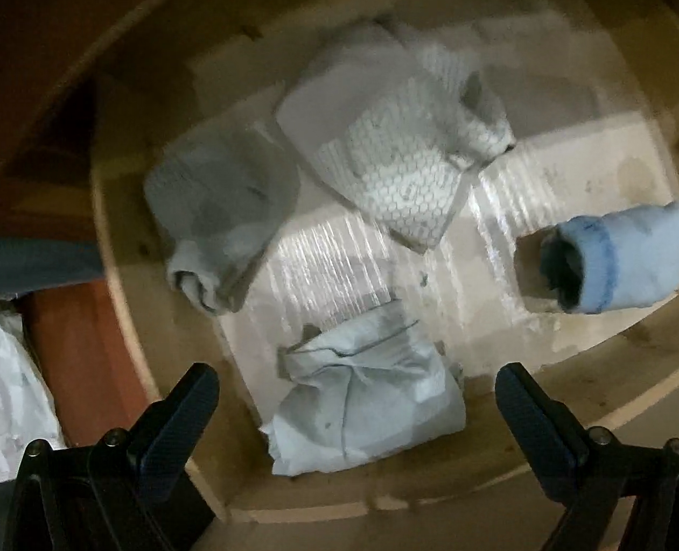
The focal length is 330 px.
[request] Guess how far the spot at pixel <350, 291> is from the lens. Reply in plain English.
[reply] In this image, the depth of the spot at pixel <350, 291> is roughly 18.1 centimeters.
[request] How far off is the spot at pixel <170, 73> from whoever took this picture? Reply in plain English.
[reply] Relative to the camera, the spot at pixel <170, 73> sits at a depth of 17.8 centimeters.
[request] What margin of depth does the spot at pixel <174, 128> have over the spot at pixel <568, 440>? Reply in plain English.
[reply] The extra depth of the spot at pixel <174, 128> over the spot at pixel <568, 440> is 13.4 centimeters.
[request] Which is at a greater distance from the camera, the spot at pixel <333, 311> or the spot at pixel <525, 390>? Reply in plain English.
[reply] Comparing the spot at pixel <525, 390> and the spot at pixel <333, 311>, the more distant object is the spot at pixel <333, 311>.
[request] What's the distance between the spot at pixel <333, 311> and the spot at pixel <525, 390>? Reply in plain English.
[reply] In the real scene, the spot at pixel <333, 311> and the spot at pixel <525, 390> are separated by 11.8 centimeters, point to point.
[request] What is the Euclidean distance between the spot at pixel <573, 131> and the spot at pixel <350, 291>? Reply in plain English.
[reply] In the real scene, the spot at pixel <573, 131> and the spot at pixel <350, 291> are separated by 16.9 centimeters, point to point.
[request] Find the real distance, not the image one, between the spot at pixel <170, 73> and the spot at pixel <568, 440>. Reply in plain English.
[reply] Measured in 3D, the distance from the spot at pixel <170, 73> to the spot at pixel <568, 440> is 27.8 centimeters.
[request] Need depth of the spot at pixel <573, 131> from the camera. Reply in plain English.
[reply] Looking through the camera, the spot at pixel <573, 131> is about 15.0 centimeters away.
